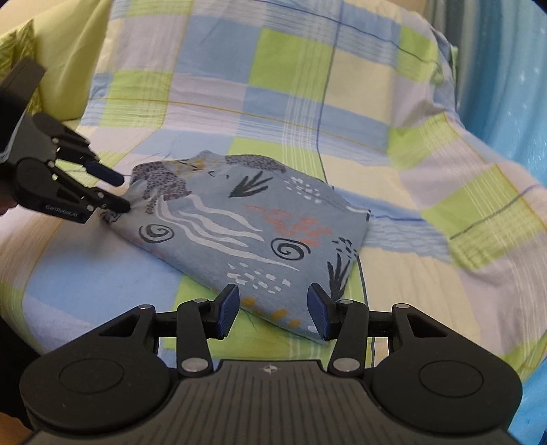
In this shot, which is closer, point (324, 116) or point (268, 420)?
point (268, 420)

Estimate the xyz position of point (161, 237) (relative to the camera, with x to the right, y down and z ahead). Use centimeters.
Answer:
(-10.7, 0.2, 22.9)

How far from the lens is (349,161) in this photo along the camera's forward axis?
0.50 m

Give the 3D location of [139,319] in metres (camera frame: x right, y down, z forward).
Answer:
(-0.046, 0.029, 0.076)

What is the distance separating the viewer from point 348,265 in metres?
0.24

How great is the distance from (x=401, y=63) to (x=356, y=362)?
0.65 metres

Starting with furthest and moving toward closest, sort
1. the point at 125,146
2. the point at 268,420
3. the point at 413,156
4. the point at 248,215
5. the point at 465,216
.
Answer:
the point at 413,156 → the point at 125,146 → the point at 465,216 → the point at 248,215 → the point at 268,420

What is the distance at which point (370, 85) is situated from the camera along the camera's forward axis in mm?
485

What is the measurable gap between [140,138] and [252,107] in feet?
0.82

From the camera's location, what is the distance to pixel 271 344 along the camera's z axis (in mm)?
186

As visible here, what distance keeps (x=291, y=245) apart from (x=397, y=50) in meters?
0.56

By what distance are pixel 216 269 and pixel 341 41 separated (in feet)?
1.85

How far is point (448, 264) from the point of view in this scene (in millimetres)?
279

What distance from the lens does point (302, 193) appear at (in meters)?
0.32

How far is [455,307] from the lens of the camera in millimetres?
232

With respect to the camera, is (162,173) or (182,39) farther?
(182,39)

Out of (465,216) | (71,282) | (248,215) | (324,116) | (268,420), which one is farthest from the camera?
(324,116)

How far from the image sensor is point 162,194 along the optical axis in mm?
276

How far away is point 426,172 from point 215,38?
524 mm

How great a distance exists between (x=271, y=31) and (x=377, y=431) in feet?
2.09

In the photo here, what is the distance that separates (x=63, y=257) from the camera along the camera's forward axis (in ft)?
0.63

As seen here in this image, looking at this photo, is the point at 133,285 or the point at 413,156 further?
the point at 413,156

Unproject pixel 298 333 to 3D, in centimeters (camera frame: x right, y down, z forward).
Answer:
(2.0, 7.7, 18.8)
